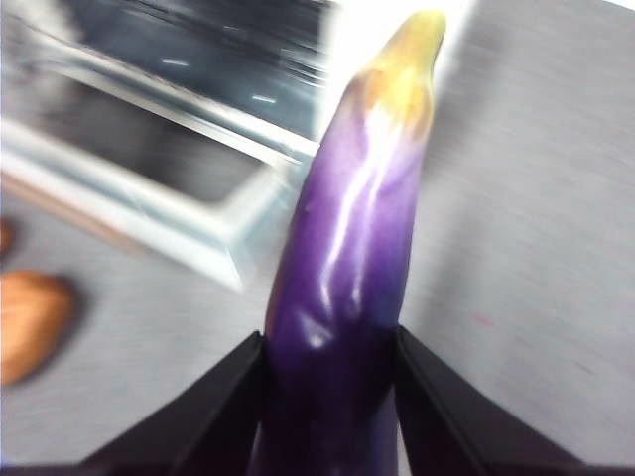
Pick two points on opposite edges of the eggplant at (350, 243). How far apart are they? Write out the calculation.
Real span ≈ 2.9 cm
Edge pixels: (289, 237), (409, 250)
Apparent span = √((409 - 289)² + (250 - 237)²) = 121 px
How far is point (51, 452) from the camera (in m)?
0.315
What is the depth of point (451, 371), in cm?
9.4
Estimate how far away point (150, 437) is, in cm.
7.2
